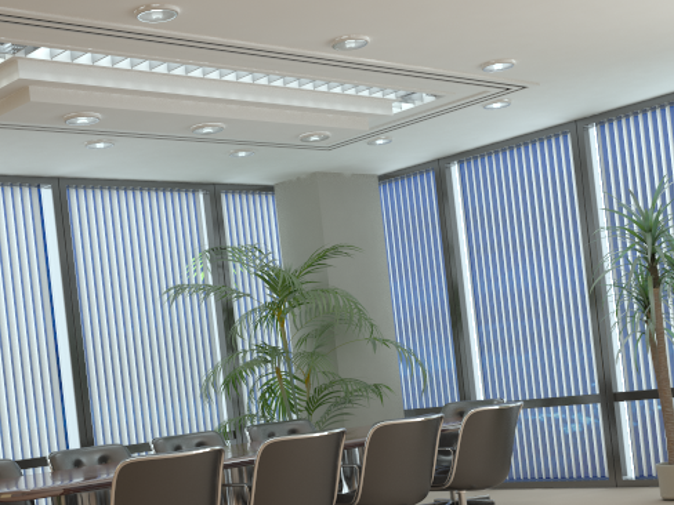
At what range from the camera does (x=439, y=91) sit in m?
8.62

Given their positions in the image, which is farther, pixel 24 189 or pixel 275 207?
pixel 275 207

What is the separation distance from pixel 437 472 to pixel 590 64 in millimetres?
2960

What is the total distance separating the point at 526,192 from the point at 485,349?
1.47m

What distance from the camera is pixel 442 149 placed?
10846mm

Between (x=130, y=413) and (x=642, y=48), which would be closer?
(x=642, y=48)

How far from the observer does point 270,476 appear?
21.5ft

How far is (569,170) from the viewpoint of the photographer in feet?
34.2

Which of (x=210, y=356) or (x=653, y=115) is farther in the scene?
(x=210, y=356)

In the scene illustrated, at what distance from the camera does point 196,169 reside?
34.2ft

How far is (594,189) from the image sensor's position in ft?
33.2

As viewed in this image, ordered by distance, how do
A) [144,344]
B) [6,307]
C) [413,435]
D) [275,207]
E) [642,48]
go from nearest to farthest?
[413,435], [642,48], [6,307], [144,344], [275,207]

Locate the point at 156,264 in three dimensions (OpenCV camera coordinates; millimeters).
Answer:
(-1597, 110, 10820)

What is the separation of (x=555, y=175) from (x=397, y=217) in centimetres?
185

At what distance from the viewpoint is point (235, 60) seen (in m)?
7.22

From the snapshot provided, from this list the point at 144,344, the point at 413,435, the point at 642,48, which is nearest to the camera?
the point at 413,435

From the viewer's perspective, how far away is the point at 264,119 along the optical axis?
806cm

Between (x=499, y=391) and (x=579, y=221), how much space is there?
1.74 meters

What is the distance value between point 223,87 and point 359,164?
3.56 meters

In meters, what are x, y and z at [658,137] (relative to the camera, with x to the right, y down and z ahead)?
(2.54, -0.90, 9.81)

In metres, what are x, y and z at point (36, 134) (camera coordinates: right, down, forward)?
(-2.07, -0.81, 8.51)

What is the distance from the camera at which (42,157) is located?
9289 millimetres

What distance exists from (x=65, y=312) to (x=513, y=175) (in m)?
4.04
